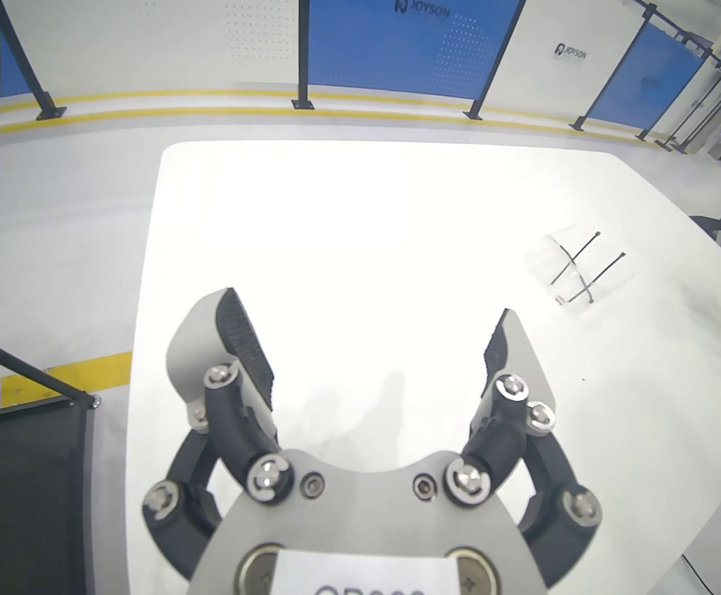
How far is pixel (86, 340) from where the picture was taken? 72.0 centimeters
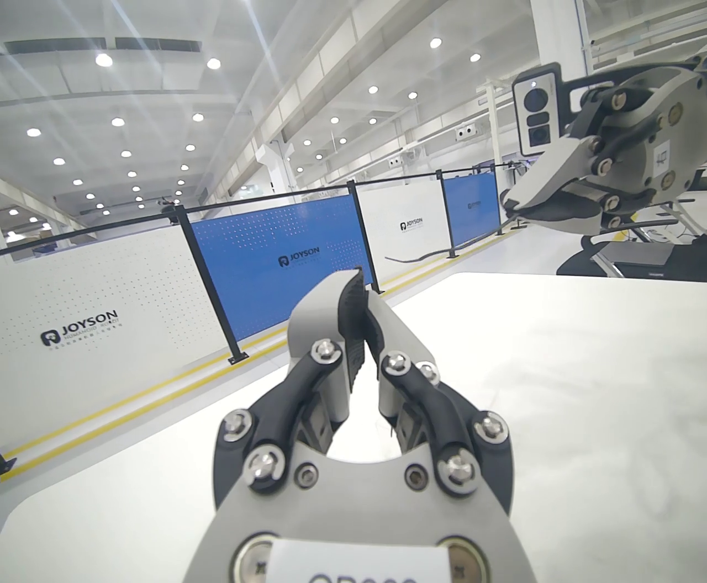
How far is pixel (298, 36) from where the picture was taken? 385.9 centimeters
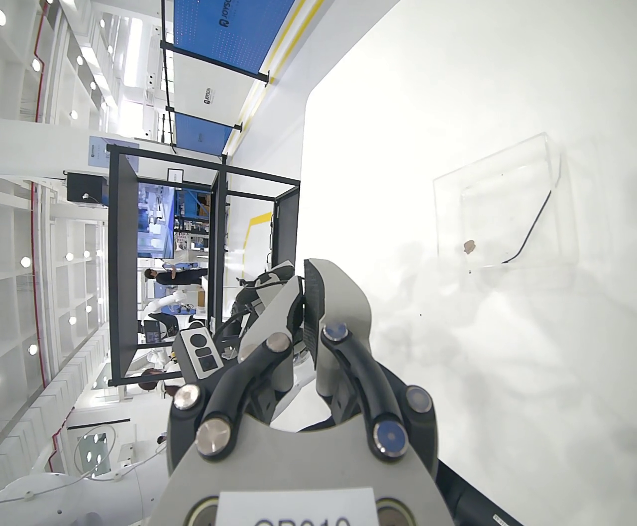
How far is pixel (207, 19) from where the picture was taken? 204.4 centimeters
